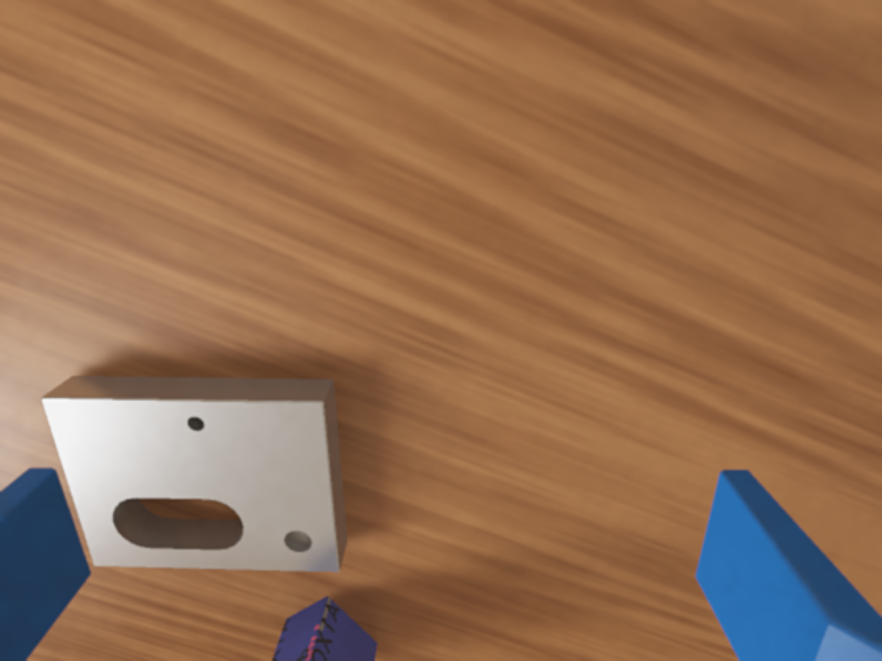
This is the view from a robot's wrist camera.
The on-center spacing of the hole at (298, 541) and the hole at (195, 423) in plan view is 2 in.
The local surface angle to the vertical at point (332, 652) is 0°.
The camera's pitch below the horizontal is 68°.
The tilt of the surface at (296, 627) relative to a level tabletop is 90°.
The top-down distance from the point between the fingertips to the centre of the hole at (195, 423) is 3 in.
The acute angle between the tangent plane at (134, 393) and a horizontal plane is 88°.
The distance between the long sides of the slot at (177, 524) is 1 in.
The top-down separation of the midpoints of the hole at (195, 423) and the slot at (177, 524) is 2 in.
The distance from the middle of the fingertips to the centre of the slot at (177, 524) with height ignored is 5 in.
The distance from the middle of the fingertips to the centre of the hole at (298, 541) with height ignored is 4 in.
